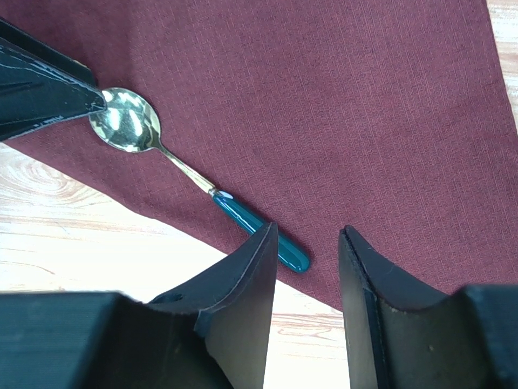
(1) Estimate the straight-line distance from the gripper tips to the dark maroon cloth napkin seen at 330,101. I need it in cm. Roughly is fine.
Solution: 12
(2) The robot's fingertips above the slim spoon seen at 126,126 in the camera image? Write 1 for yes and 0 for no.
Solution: 0
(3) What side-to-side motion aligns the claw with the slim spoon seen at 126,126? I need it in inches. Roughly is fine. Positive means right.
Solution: -5
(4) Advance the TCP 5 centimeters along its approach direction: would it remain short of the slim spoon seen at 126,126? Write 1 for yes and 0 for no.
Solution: 1
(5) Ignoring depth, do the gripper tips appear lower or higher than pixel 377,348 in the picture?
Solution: higher
